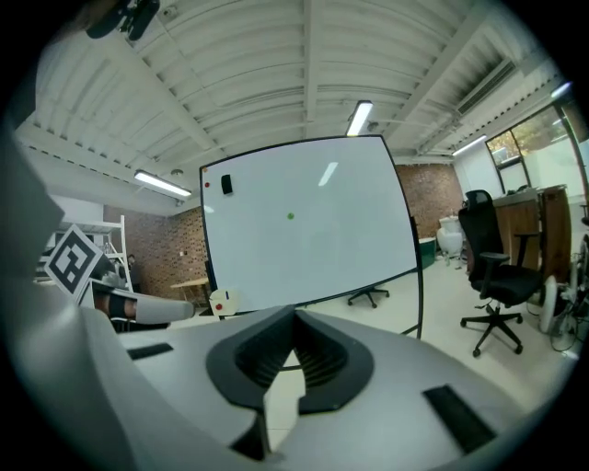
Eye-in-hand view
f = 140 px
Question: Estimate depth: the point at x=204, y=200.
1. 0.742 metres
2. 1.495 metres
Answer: 1

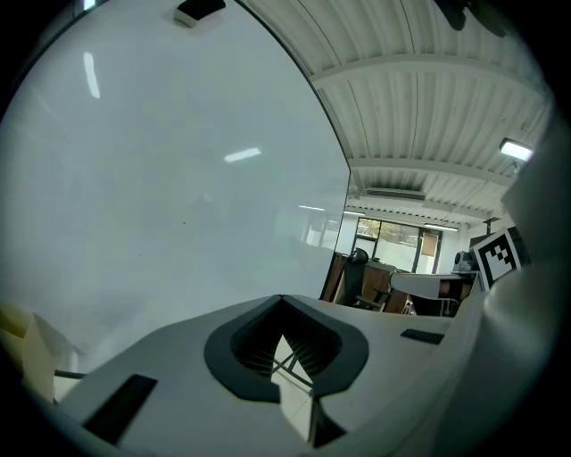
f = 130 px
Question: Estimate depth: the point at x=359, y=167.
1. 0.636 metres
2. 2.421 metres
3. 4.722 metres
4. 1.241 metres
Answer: 2

